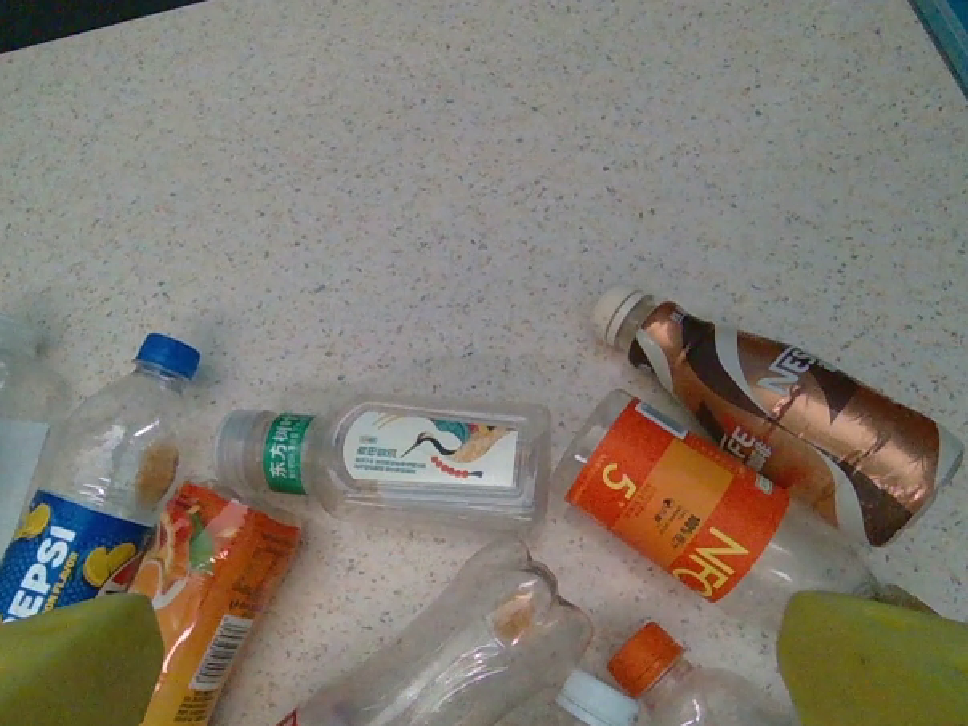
If x-coordinates increased from the right edge toward the left edge, would the white cap at pixel (596, 702) have a higher x-coordinate than the copper-brown bottle at pixel (784, 414)?
1) no 2) yes
2
Would a gripper moving from the small green-capped bottle at pixel (391, 457) to the blue-capped Pepsi bottle at pixel (79, 505) need to go leftward in the frame?
1) yes 2) no
1
In the picture, if the copper-brown bottle at pixel (784, 414) slid a little to the left, would the sideways gap between the copper-brown bottle at pixel (784, 414) and the small green-capped bottle at pixel (391, 457) widen?
1) no 2) yes
1
Seen from the camera, to align the gripper with the orange cap at pixel (645, 654), should I move the gripper right or left?
1) right 2) left
1
Which direction of camera yaw, right or left, would take the blue-capped Pepsi bottle at pixel (79, 505) farther from the middle of the image?
1) right 2) left
1
